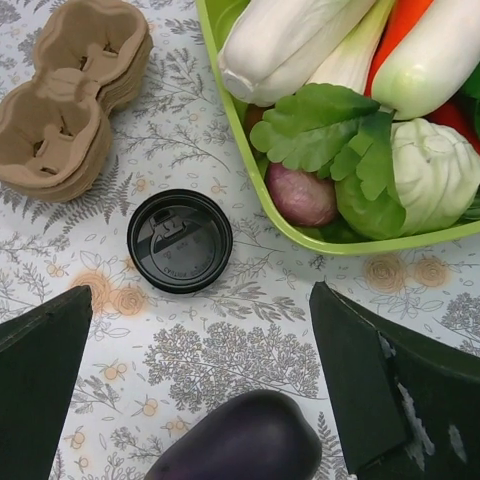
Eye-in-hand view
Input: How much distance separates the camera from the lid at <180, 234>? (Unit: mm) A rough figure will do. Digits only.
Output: 359
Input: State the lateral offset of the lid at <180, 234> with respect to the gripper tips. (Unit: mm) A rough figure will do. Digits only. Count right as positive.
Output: -21
